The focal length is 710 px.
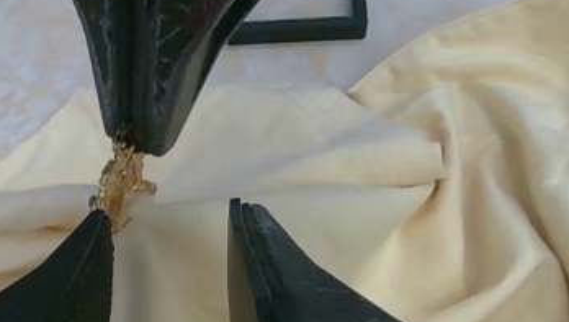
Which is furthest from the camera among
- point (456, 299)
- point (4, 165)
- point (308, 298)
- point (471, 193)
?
point (4, 165)

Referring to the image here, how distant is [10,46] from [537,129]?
0.261 meters

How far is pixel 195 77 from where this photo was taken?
13.8 centimetres

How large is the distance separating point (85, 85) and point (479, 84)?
0.186 meters

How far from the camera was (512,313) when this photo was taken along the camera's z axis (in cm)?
26.0

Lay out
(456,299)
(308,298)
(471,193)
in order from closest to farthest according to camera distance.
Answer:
(308,298) → (456,299) → (471,193)

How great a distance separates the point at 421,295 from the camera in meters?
0.276

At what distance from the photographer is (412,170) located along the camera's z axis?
28.2 centimetres

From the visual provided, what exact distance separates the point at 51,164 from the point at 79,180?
0.059 ft

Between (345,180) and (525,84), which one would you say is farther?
(525,84)

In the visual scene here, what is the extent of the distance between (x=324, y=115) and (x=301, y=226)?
0.066 meters

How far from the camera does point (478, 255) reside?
27.5 cm

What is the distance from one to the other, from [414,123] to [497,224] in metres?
0.058

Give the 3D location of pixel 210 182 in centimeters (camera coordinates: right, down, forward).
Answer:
(-3.2, 0.9, 29.3)

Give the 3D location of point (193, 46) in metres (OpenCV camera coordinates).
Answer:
(-0.016, -0.020, 0.121)

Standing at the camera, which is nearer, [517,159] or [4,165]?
[517,159]

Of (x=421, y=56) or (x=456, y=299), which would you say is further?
(x=421, y=56)

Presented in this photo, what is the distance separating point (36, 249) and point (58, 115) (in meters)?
0.100

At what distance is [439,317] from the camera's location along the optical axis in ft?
0.866

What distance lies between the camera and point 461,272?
279 millimetres

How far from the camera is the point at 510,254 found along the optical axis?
26.4cm

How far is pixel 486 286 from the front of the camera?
265 millimetres

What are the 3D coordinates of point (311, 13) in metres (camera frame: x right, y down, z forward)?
(0.012, -0.074, 0.360)
